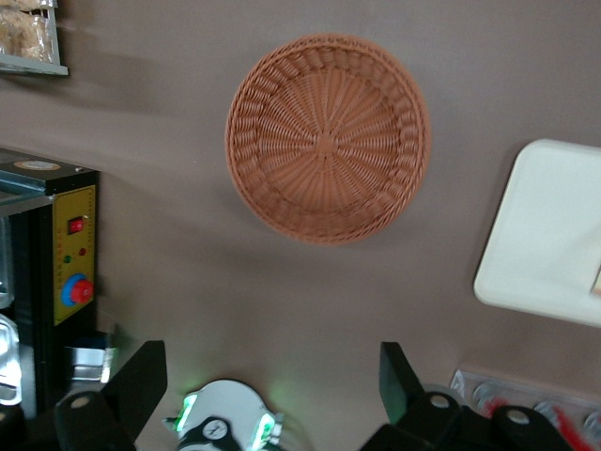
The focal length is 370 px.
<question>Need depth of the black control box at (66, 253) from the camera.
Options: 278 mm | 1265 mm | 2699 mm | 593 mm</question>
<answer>593 mm</answer>
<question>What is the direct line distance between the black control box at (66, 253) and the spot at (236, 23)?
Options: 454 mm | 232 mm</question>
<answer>454 mm</answer>
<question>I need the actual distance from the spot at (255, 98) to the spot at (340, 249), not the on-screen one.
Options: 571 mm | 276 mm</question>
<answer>276 mm</answer>
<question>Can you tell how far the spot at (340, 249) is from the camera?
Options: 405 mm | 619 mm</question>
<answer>619 mm</answer>
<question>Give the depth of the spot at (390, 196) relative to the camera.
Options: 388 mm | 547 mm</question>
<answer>547 mm</answer>
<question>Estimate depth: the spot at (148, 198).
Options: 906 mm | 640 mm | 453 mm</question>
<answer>640 mm</answer>
